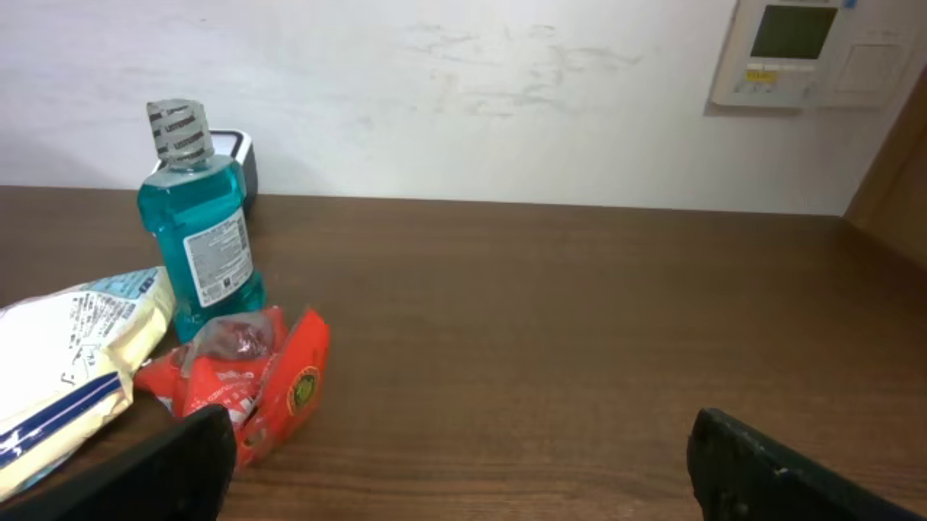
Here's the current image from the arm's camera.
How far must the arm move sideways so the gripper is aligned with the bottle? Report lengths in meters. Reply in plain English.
The left-right offset of the bottle with respect to the end effector is 0.17 m to the left.
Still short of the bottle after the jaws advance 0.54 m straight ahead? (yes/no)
No.
